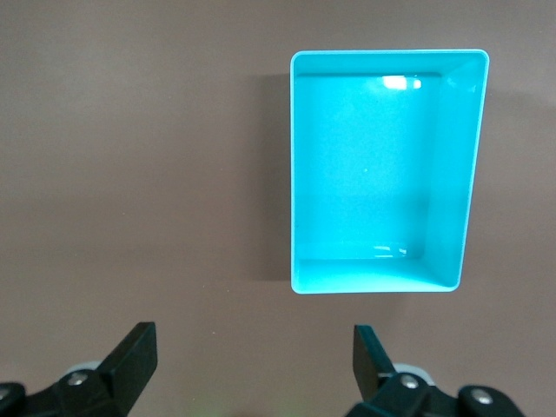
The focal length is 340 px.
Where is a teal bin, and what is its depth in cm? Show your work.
Position in the image: (387, 121)
Edge pixels: (292, 171), (474, 171)
Apparent size = 474 - 292 = 182 px
Actual size ~ 25.6 cm
Depth = focal length * actual size / apparent size = 340 * 25.6 / 182 = 47.8 cm
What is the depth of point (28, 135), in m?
0.525
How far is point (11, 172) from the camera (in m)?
0.539
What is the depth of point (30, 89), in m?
0.508
